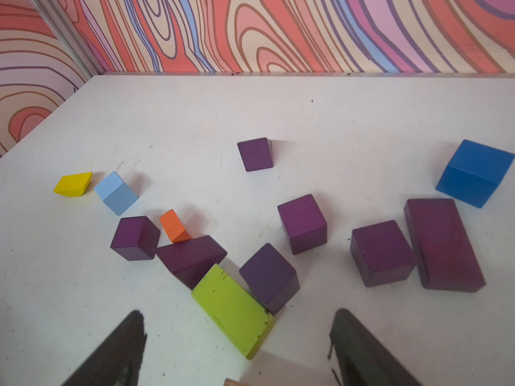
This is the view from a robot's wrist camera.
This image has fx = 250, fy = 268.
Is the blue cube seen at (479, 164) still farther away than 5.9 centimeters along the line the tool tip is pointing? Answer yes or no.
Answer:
yes
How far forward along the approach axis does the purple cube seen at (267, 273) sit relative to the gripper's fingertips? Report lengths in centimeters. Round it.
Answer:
7 centimeters
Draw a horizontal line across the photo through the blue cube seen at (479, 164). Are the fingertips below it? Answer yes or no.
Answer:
yes
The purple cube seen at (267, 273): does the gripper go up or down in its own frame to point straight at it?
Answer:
down
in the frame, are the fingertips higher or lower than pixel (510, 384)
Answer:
higher
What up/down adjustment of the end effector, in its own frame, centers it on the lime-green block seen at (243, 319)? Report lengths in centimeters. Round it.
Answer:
down: 7 centimeters
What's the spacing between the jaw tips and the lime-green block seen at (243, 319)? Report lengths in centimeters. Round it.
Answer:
9 centimeters
